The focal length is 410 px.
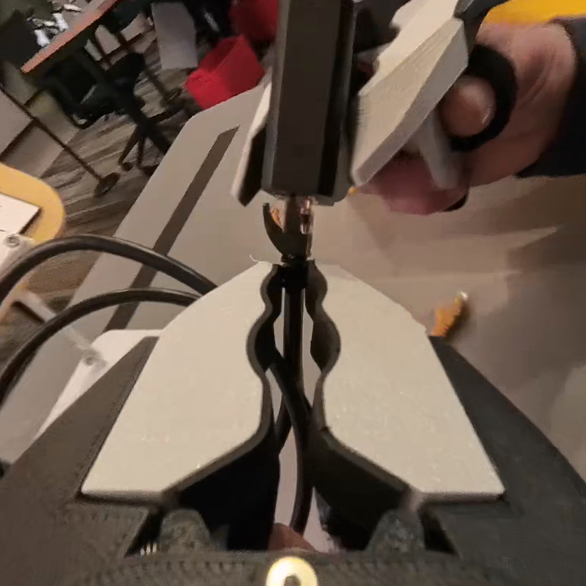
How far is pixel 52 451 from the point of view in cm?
6.9

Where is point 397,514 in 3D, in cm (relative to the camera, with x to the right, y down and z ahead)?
(1.5, 3.2, 6.0)

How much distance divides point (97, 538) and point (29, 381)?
615mm

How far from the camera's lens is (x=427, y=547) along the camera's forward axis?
6.0 centimetres

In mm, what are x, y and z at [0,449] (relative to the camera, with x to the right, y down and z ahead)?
(-356, 192, 505)

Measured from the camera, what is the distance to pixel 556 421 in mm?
229

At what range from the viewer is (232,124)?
73.2cm

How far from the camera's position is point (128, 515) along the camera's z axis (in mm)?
60

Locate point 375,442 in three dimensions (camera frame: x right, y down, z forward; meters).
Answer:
(0.014, 0.025, 0.070)

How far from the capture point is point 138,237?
2.162 ft

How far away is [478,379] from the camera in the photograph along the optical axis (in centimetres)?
8.2

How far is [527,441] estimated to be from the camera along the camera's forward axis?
0.07 meters

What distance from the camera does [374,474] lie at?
0.07m
